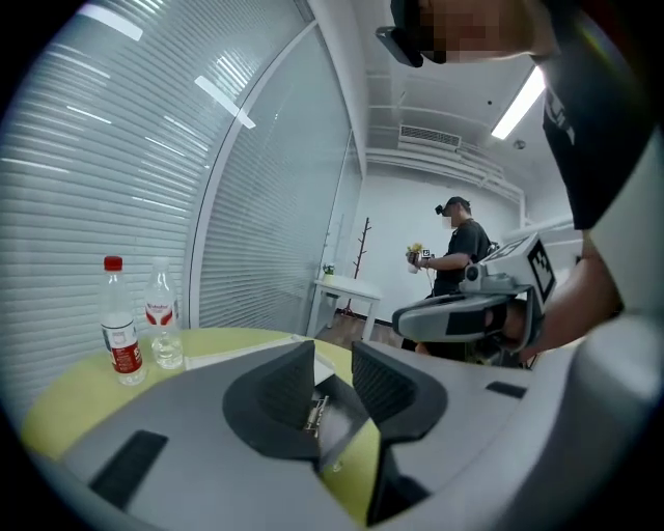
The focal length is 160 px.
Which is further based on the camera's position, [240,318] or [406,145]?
[406,145]

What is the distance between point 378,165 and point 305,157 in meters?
2.486

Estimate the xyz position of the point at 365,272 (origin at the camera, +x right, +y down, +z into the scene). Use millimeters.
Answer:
(585, 123, 2714)

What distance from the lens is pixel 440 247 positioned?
8.010 feet

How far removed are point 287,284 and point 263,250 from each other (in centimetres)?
37.2

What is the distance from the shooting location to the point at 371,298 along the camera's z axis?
1.303m

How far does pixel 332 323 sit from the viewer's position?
2386 mm

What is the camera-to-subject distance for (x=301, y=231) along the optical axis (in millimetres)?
1049

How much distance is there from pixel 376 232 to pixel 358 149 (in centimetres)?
137.3

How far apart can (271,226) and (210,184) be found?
0.377 meters

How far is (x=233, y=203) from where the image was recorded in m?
0.505

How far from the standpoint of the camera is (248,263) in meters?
0.654

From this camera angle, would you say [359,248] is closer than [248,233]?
No

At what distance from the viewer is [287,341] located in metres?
0.358

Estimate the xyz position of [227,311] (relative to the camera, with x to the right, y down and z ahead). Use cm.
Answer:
(-44.5, 19.8, 58.0)

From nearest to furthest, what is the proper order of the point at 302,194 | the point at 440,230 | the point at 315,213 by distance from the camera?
the point at 302,194, the point at 315,213, the point at 440,230

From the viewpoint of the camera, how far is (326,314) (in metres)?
1.934
